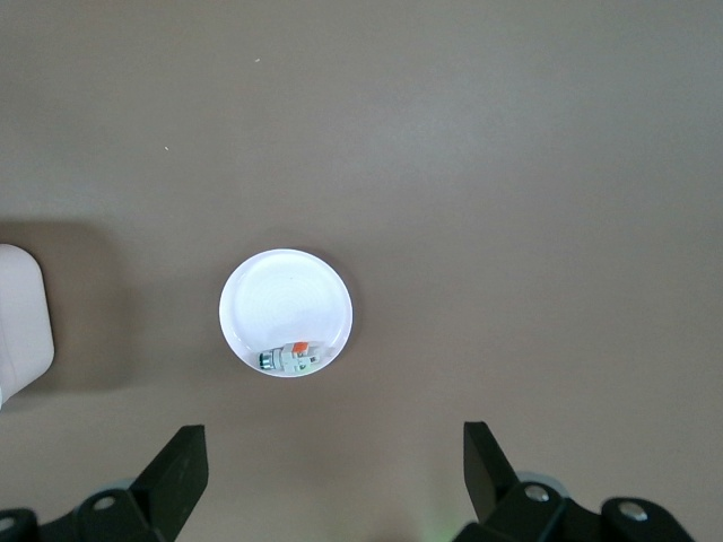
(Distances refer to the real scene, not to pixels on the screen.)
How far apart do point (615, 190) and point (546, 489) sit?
0.591 metres

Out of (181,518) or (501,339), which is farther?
(501,339)

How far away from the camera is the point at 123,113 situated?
0.576m

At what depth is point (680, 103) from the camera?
1.858ft

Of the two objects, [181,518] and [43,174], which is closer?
[181,518]

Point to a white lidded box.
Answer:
(23, 326)

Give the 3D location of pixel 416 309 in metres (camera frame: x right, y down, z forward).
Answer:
(0.074, 0.053, 0.622)

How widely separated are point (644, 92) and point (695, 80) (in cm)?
6.5

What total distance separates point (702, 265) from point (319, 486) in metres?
0.645

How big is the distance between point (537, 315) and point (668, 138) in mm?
291

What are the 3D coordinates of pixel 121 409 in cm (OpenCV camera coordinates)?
(-36.6, 20.6, 65.5)

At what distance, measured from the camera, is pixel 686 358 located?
2.071 ft

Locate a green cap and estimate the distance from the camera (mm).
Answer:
(266, 361), 606 mm

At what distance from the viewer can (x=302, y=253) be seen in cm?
59.5

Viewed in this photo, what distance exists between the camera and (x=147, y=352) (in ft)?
2.092

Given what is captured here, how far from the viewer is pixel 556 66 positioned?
22.03 inches

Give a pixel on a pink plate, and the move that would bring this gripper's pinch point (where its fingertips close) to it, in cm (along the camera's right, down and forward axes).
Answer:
(281, 296), offset (-10.5, -2.7, 45.0)

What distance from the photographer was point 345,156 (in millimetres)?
584

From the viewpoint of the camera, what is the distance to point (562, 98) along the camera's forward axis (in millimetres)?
567

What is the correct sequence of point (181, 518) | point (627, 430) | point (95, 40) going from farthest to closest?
point (627, 430) > point (95, 40) > point (181, 518)
